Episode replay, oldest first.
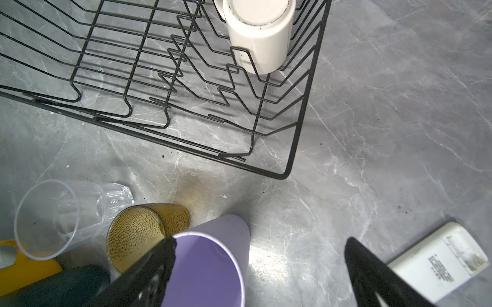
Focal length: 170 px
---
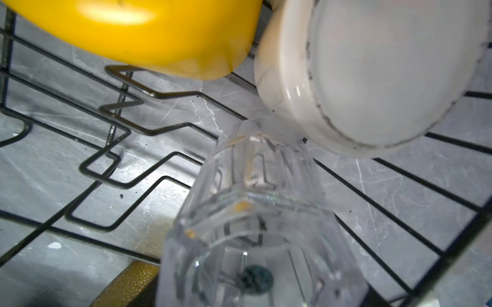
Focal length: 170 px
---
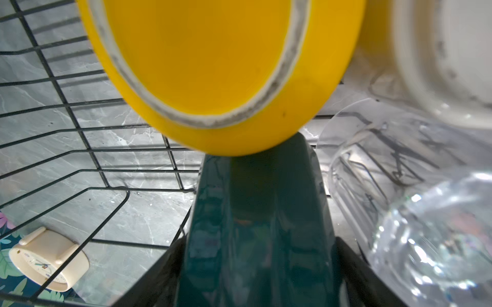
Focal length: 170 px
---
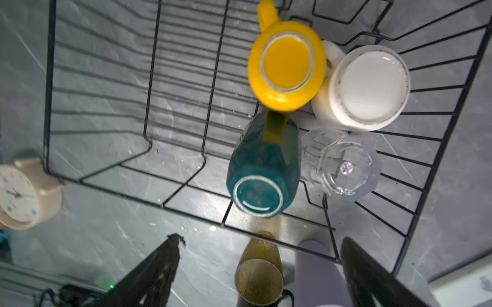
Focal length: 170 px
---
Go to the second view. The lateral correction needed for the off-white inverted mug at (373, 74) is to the right.
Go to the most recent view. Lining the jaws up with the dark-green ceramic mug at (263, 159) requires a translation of 0.8 cm right and 0.8 cm up.
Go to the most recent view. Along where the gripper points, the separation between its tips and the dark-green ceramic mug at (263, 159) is 7.5 cm.
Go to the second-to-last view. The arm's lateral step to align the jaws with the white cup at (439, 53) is 5.2 cm right.
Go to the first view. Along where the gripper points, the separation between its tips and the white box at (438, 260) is 7.1 cm.
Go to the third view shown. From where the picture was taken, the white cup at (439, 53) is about 4.8 cm away.
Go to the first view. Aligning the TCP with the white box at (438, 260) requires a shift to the right.
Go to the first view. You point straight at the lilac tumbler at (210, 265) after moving 5.8 cm left and 13.8 cm down.
